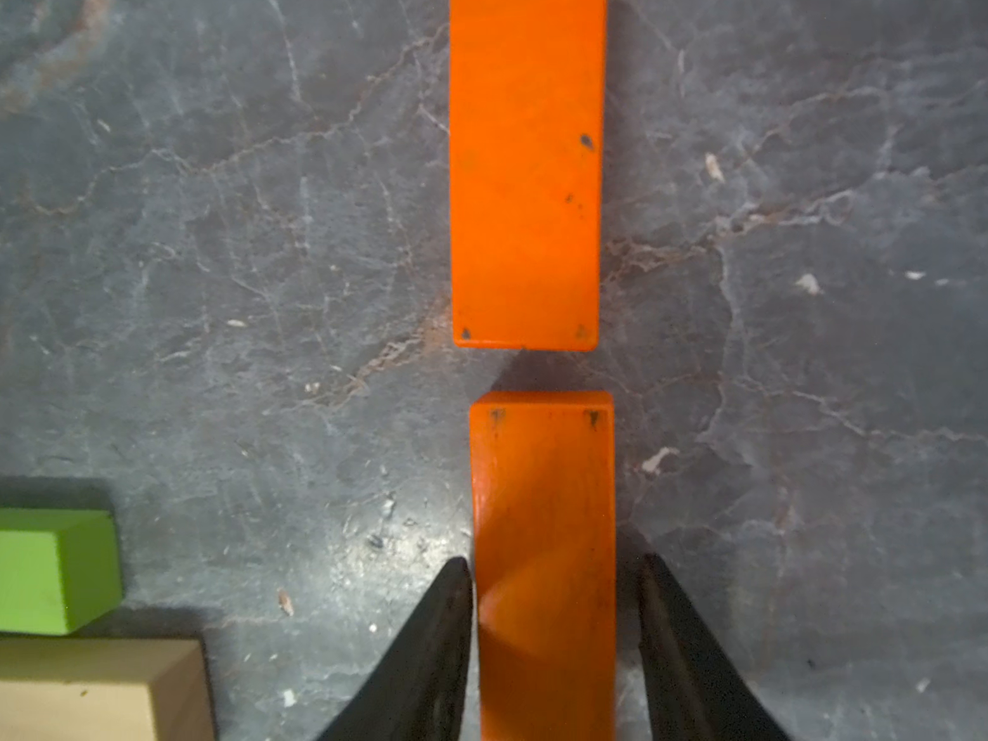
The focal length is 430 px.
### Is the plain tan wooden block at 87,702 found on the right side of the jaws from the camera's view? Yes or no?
no

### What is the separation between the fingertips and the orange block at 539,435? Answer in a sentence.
The orange block at 539,435 lies roughly 1.5 in from the fingertips.

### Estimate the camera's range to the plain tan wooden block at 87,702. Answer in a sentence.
In this image, the depth of the plain tan wooden block at 87,702 is roughly 4.1 in.

